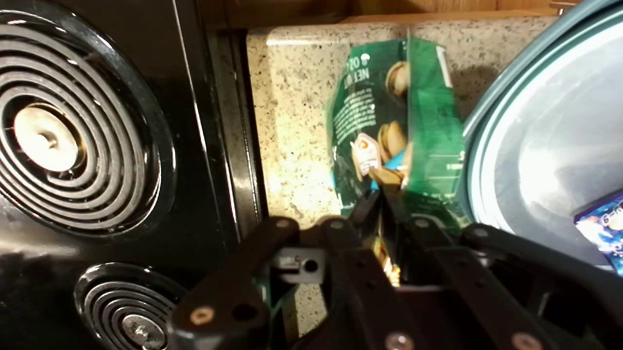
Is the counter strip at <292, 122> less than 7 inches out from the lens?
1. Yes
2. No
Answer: 2.
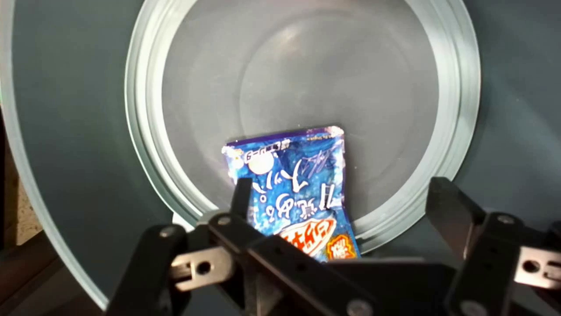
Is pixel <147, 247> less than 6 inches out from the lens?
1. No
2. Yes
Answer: 2.
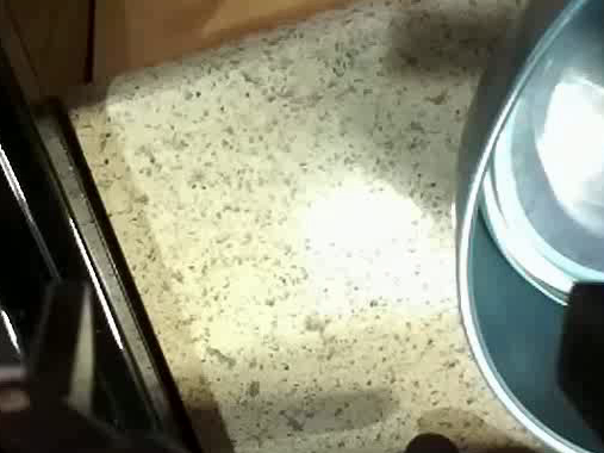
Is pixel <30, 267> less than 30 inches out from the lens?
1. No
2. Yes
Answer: 2.
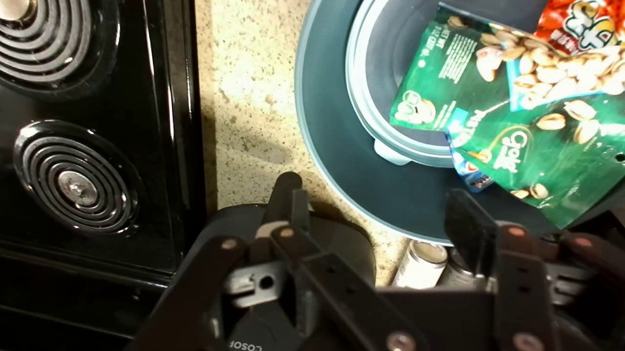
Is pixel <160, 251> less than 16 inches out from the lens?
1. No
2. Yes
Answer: 1.
